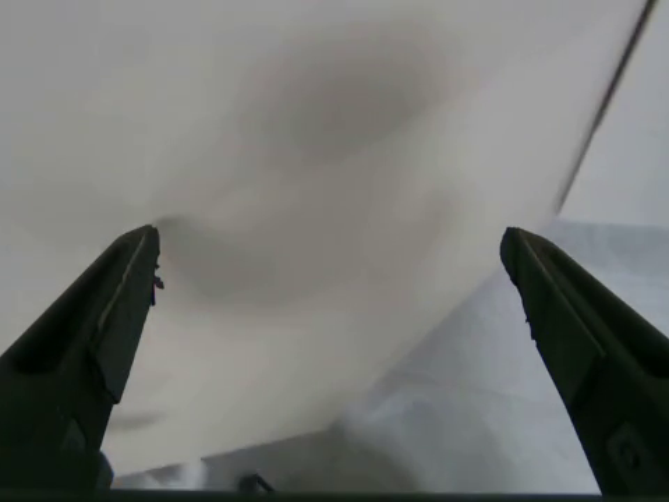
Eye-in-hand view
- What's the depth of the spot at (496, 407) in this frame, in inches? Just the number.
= 25.8
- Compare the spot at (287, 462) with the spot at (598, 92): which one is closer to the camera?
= spot at (598, 92)
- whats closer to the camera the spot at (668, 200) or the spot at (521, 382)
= spot at (668, 200)
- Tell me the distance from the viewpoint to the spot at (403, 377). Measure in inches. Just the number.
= 27.7
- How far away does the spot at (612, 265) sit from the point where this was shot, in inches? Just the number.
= 26.0
